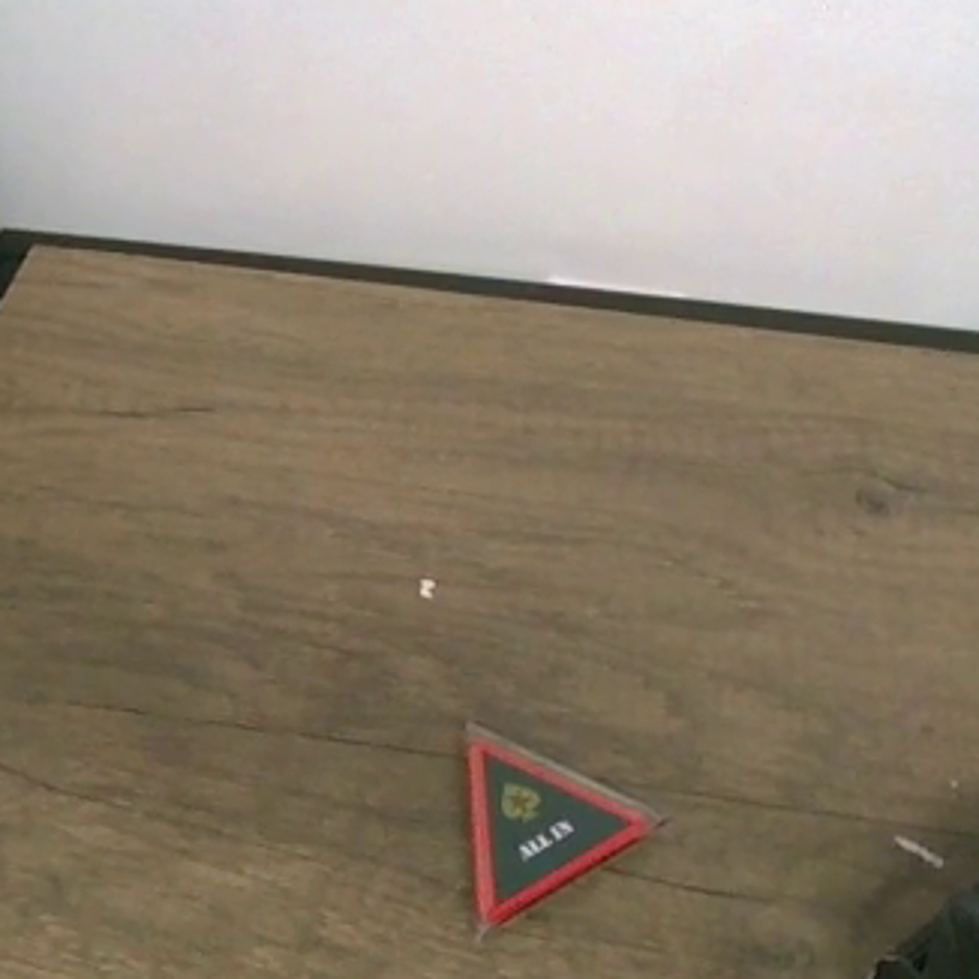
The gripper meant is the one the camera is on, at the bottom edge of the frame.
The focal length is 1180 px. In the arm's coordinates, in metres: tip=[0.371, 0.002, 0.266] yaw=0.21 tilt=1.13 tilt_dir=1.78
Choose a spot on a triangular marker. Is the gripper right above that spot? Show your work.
Triangular marker: pixel (548, 824)
Where the gripper would land: below the image
Error right in the image ≈ 0.051 m
Error up in the image ≈ 0.135 m
Image right, in the arm's axes = (cos(yaw), sin(yaw)) = (cos(0.21), sin(0.21)) = (0.978, 0.208)
Image up, in the arm's axes = (-sin(yaw), cos(yaw)) = (-0.208, 0.978)
Move = error right × image right + error up × image up = 0.051 × (0.978, 0.208) + 0.135 × (-0.208, 0.978) = (0.022, 0.143) m
Target = tip + move = (0.371, 0.002) + (0.022, 0.143) = (0.393, 0.145) m
Length of the move = √(0.022² + 0.143²) = 0.145 m
Lined up (within 0.02 m)? 0.145 ≥ 0.02, so no
